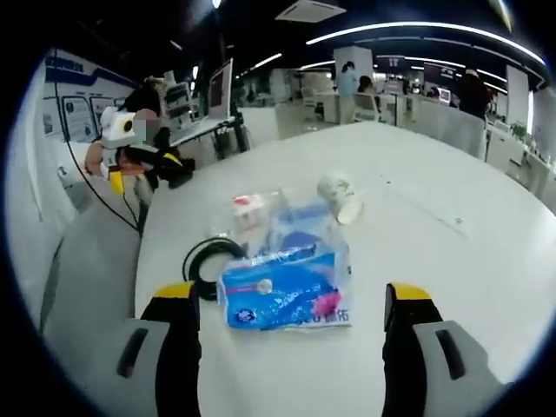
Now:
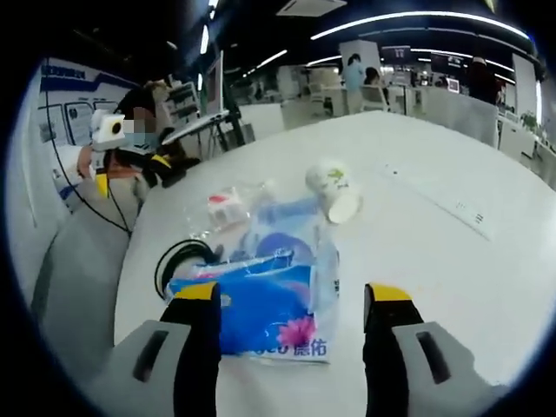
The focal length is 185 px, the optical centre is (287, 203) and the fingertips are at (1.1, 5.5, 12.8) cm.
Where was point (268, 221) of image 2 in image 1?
[287, 222]
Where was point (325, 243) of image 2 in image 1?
[338, 239]
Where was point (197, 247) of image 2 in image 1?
[224, 244]
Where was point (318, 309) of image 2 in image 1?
[340, 286]
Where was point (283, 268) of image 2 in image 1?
[313, 256]
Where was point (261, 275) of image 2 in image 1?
[295, 262]
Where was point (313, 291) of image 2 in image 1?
[336, 272]
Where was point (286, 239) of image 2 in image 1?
[304, 236]
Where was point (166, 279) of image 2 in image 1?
[194, 272]
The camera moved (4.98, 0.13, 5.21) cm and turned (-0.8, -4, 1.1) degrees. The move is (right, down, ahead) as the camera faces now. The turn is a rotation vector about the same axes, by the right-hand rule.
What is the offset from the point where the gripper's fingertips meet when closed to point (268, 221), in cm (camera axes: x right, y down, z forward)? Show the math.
Same point in image 1: (287, 222)
Lens distortion: small
Corrected for the turn = (287, 222) rotated by (0.8, 4, -1.1) degrees = (300, 219)
Parallax in x = 300 - 268 = 32 px
Pixels from centre = 300 - 287 = 13 px
Depth = (focal length · move right - pixels from centre · move ahead) / parallax = (185 · 4.98 - 13 · 5.21) / 32 = (921.3 - 67.73) / 32 = 853.57 / 32 = 26.7 cm
Right of the camera = (x - centre x) · depth / focal length = (268 - 287) · 26.7 / 185 = -2.7 cm
Down from the camera = (y - centre y) · depth / focal length = (221 - 203) · 26.7 / 185 = 2.6 cm
Offset = (right, down, depth) - fingertips = (-2.7, 2.6, 26.7) - (1.1, 5.5, 12.8) = (-3.8, -2.9, 13.9) cm
Would the fingertips close on that exact spot? no
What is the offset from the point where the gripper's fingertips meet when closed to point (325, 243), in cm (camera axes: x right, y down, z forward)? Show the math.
Same point in image 1: (338, 239)
Lens distortion: small
Corrected for the turn = (338, 239) rotated by (0.8, 4, -1.1) degrees = (353, 236)
Parallax in x = 353 - 325 = 28 px
Pixels from centre = 353 - 287 = 66 px
Depth = (focal length · move right - pixels from centre · move ahead) / parallax = (185 · 4.98 - 66 · 5.21) / 28 = (921.3 - 343.86) / 28 = 577.44 / 28 = 20.6 cm
Right of the camera ≈ 4.3 cm
Down from the camera ≈ 4.7 cm
Offset = (right, down, depth) - fingertips = (4.3, 4.7, 20.6) - (1.1, 5.5, 12.8) = (3.2, -0.8, 7.8) cm
Would the fingertips close on that exact spot? no
